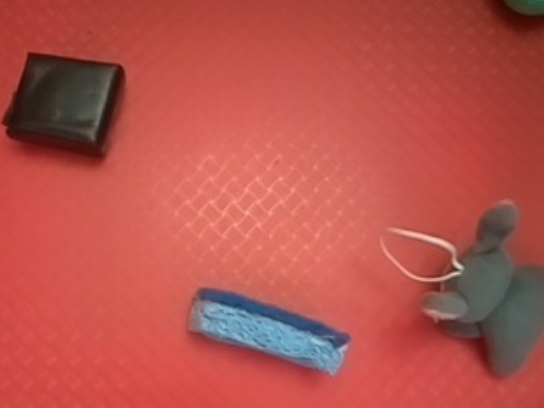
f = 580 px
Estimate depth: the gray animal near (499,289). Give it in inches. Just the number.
11.7
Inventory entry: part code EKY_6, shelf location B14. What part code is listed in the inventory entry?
EKY_6
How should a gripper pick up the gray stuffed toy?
Grip it gently around its soft body rather than pulling on the thin white loop.
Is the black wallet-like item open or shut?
Shut
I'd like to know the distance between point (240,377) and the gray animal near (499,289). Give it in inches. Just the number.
5.5
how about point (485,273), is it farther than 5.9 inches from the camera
yes
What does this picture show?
A black wallet-like item, a blue sponge-like block and a gray stuffed animal lie on a red textured surface, with part of a green object at the top right corner.
